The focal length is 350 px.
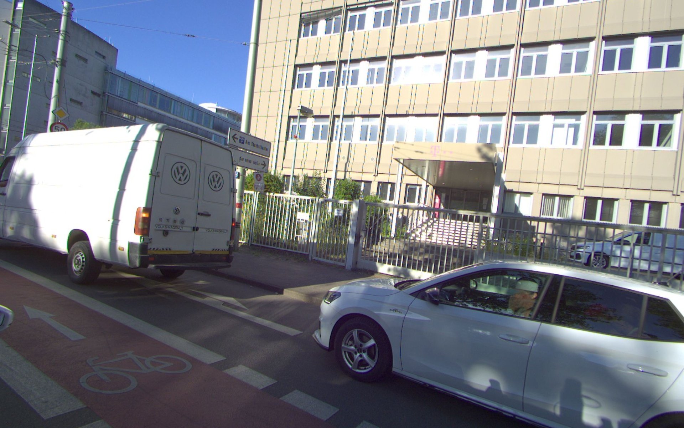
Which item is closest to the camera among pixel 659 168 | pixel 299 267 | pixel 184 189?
pixel 184 189

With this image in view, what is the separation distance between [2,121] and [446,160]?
203 feet

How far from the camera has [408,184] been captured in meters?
27.4

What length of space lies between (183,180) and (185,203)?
36cm

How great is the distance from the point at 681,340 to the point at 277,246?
35.2ft

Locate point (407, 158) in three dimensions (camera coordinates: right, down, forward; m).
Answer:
(3.16, -3.10, 17.31)

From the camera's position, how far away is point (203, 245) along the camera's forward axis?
19.7 feet

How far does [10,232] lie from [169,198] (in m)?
4.18

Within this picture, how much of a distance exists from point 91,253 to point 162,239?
4.36ft

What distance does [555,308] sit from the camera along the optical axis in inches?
111

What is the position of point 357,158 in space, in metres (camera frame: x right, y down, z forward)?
(1.17, -5.20, 29.46)

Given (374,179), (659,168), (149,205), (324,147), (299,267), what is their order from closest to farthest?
(149,205)
(299,267)
(659,168)
(374,179)
(324,147)

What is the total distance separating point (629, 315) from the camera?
288 centimetres

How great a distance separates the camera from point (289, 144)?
32.5 metres

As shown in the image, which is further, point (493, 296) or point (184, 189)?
point (184, 189)

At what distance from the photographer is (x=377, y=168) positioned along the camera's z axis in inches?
1120

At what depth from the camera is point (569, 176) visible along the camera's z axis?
22.7 metres

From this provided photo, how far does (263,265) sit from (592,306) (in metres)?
7.78

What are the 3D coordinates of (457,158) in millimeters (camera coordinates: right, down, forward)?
(5294, -2881, 16280)

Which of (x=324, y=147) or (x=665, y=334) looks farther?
(x=324, y=147)

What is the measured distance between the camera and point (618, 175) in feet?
71.3

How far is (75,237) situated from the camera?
6.06m
